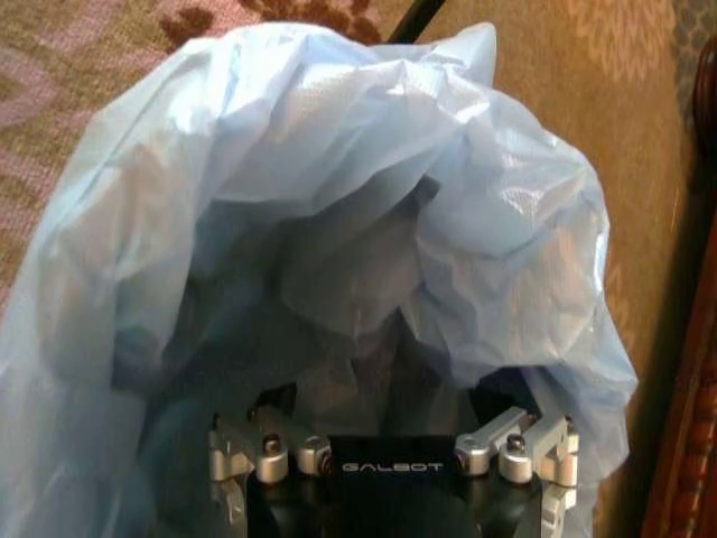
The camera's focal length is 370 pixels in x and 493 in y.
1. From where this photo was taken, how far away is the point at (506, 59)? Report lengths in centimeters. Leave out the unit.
47.9
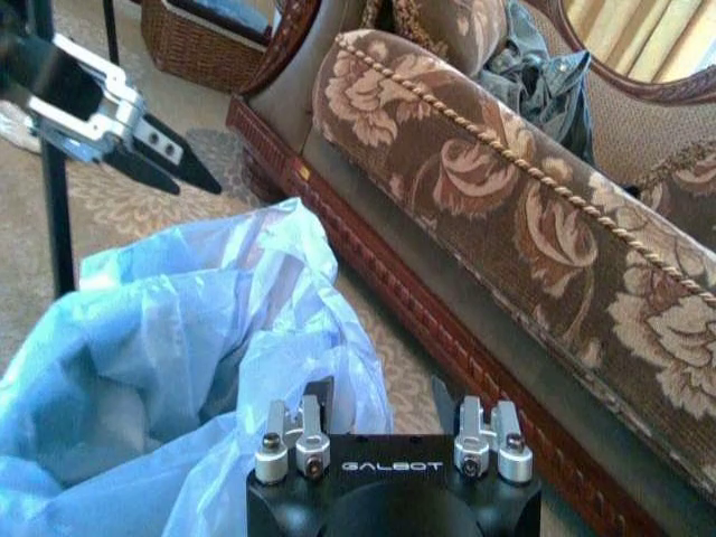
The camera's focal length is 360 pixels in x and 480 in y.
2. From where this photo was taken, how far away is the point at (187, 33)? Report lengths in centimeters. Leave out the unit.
128.5
